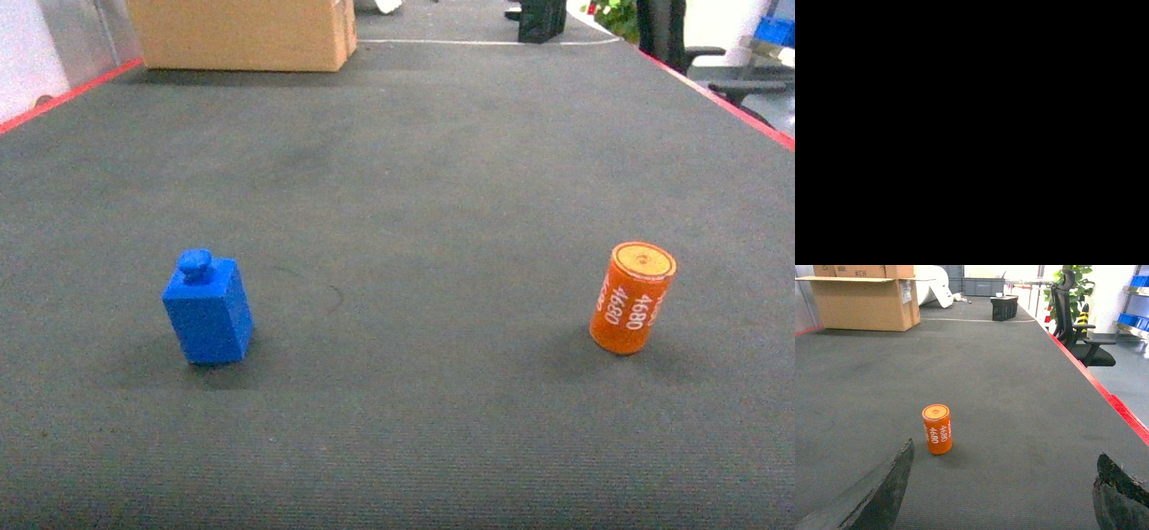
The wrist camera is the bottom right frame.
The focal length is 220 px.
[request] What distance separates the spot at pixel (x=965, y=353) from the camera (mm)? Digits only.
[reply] 890
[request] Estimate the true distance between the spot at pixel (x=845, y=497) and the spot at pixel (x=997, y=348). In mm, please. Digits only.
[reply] 949
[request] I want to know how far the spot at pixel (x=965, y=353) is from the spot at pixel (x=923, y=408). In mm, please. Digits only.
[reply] 419
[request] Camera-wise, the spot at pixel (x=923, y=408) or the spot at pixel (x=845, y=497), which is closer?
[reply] spot at pixel (x=845, y=497)
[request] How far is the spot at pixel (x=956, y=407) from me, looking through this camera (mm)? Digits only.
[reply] 543
